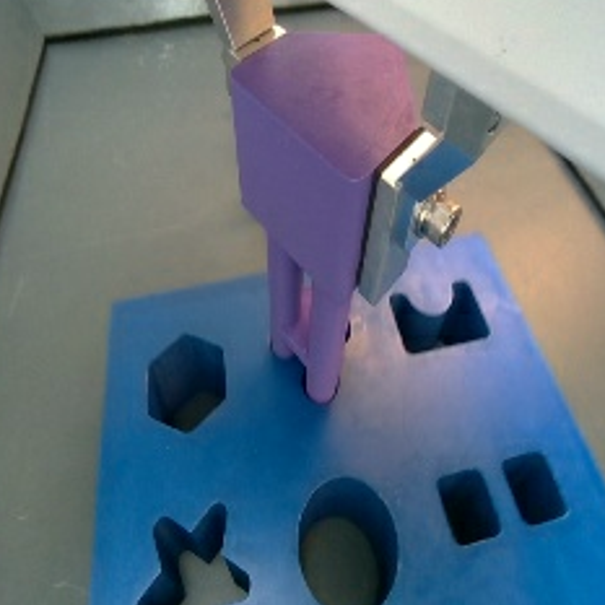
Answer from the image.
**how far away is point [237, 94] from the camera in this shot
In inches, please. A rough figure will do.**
about 5 inches

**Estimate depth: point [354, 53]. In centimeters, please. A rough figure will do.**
about 14 centimeters

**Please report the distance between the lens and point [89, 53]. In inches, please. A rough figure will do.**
about 17 inches

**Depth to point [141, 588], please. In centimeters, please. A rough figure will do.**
about 16 centimeters

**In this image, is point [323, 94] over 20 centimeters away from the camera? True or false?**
false

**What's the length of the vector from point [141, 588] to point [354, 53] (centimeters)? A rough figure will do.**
about 18 centimeters

